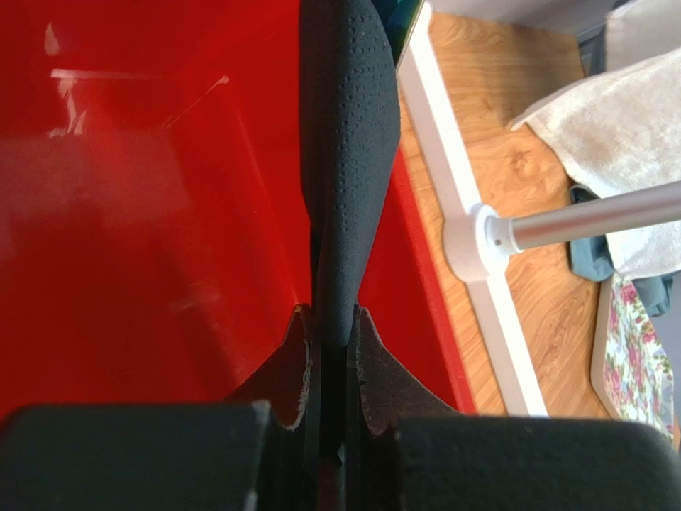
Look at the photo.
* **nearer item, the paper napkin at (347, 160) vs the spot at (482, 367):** The paper napkin at (347, 160).
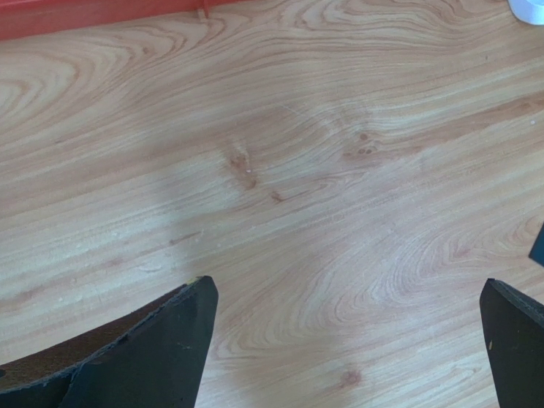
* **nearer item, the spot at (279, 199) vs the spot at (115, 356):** The spot at (115, 356).
